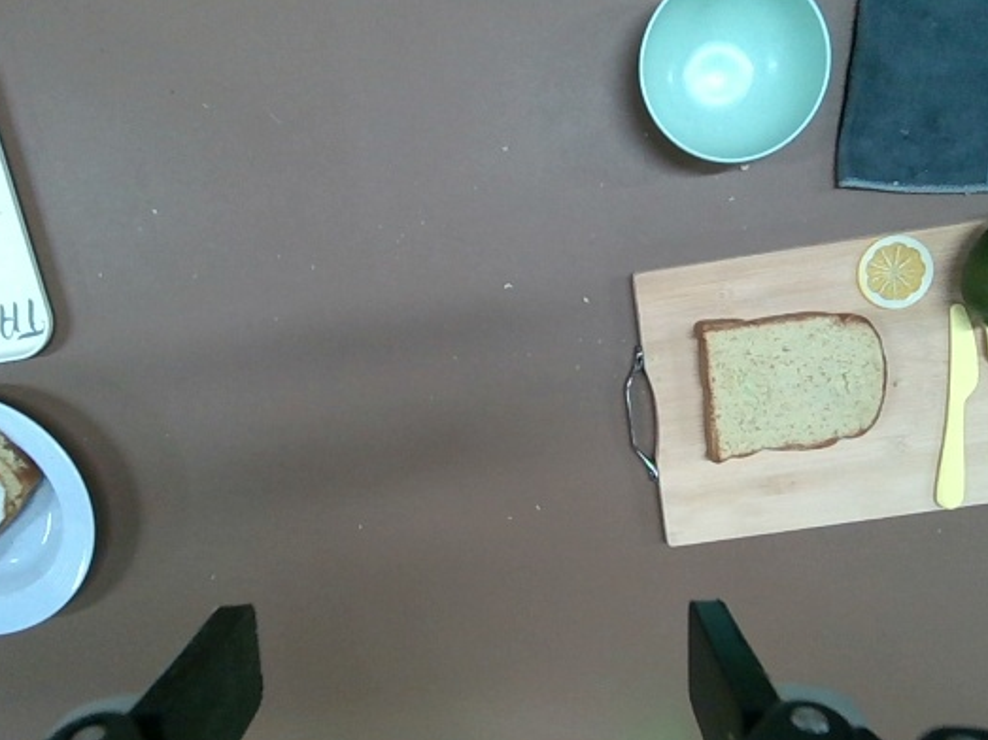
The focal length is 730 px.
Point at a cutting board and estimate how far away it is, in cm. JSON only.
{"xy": [873, 476], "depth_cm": 61.0}
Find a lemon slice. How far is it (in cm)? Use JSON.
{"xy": [894, 265], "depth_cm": 57.4}
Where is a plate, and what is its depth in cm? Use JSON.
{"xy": [34, 567], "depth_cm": 63.5}
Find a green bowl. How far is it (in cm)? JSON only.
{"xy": [735, 44], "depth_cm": 54.5}
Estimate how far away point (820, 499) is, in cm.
61.5
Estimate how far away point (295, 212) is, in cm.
58.8
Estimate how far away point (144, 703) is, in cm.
11.5
